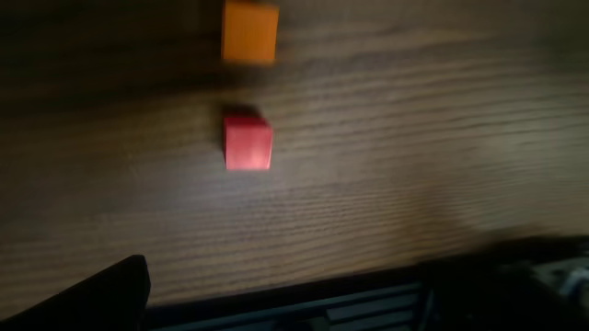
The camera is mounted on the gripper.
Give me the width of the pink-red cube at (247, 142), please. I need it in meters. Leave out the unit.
0.026
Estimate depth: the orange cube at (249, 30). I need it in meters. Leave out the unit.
0.145
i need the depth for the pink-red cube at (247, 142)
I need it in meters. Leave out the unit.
0.165
